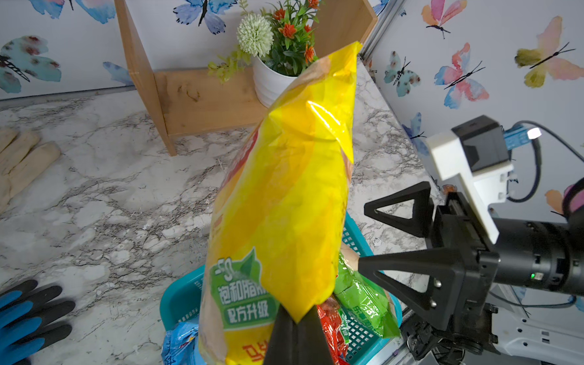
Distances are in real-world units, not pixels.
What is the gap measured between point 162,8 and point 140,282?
0.495m

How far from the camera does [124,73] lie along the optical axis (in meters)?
0.514

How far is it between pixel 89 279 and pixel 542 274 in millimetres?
596

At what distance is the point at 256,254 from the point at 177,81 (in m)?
0.510

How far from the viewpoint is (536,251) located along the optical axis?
171 millimetres

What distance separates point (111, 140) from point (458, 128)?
596mm

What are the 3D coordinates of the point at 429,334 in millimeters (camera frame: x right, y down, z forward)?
(289, 301, 456)

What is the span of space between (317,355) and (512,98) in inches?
29.75

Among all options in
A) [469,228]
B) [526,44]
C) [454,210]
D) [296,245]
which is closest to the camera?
[296,245]

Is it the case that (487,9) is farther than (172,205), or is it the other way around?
(487,9)

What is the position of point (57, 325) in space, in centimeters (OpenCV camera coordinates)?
(-37.5, 21.3, 35.3)

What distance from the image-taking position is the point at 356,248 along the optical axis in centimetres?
45.1

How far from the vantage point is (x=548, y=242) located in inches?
6.78

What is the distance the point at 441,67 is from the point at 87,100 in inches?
36.09

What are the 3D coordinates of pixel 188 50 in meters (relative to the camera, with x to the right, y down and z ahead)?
(-0.246, -0.294, 0.535)

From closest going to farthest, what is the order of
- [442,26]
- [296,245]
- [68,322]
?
[296,245] → [68,322] → [442,26]

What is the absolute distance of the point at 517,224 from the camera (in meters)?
0.187

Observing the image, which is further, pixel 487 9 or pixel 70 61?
pixel 487 9

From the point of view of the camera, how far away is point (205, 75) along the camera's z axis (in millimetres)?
505

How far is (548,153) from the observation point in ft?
1.671

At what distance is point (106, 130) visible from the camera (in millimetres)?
477

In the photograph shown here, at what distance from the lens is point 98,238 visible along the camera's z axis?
0.407 meters

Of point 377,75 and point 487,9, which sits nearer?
point 487,9
